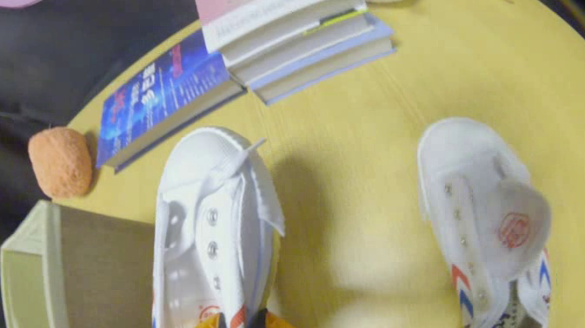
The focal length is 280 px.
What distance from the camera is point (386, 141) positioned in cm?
25.4

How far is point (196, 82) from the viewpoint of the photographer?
1.113ft

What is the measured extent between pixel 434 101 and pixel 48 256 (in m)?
0.34

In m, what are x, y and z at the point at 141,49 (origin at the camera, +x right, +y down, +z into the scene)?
(-0.360, -0.359, 0.603)

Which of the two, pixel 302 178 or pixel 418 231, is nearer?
pixel 418 231

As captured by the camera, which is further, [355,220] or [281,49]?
[281,49]

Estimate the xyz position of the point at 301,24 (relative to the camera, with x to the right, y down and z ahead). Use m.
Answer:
(0.015, -0.161, 0.254)

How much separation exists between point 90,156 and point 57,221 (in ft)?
1.38

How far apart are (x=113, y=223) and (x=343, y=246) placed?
0.641 feet

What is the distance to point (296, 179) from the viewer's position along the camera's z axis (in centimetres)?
27.8

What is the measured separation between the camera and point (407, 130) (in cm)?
24.9

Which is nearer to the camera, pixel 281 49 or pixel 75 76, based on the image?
pixel 281 49

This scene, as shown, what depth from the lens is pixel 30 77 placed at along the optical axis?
0.49m

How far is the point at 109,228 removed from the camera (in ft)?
0.59

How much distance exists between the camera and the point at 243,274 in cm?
11.7

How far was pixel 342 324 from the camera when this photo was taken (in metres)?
0.21

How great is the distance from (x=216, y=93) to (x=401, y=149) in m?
0.22

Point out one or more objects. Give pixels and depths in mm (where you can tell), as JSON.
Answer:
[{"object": "white canvas shoe", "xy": [210, 234]}, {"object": "orange ball", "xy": [61, 162], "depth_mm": 369}, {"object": "cream storage box", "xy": [28, 304], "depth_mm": 178}, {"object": "blue book", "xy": [158, 100], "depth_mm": 359}, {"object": "yellow table", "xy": [375, 173], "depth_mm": 248}]
